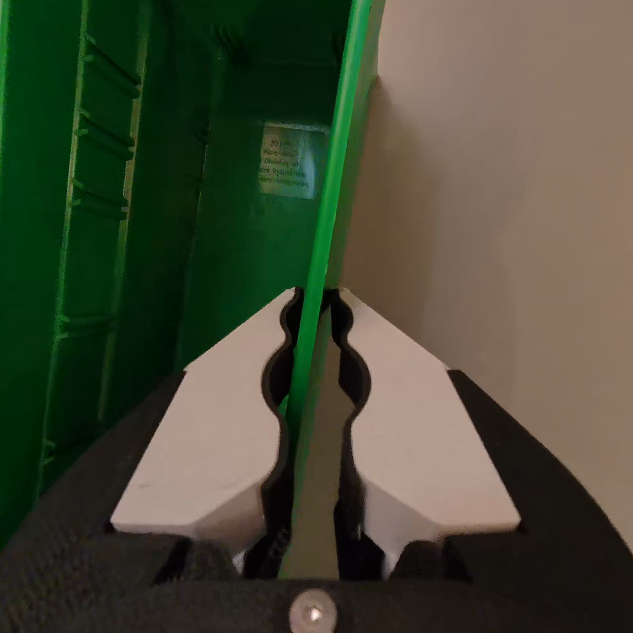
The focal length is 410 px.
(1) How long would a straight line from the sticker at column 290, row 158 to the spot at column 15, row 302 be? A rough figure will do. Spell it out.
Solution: Thirteen centimetres
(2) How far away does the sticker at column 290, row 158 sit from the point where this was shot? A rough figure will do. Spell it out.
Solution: Twenty centimetres
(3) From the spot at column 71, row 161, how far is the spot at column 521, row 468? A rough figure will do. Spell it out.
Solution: Sixteen centimetres
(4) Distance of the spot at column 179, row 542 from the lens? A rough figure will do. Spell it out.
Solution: Six centimetres
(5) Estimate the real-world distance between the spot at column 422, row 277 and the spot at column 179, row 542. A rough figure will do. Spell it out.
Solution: Sixteen centimetres
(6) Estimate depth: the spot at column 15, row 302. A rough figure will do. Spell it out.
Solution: Thirteen centimetres
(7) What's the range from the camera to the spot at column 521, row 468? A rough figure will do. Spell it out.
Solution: Seven centimetres
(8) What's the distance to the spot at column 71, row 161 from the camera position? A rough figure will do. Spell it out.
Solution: Fourteen centimetres
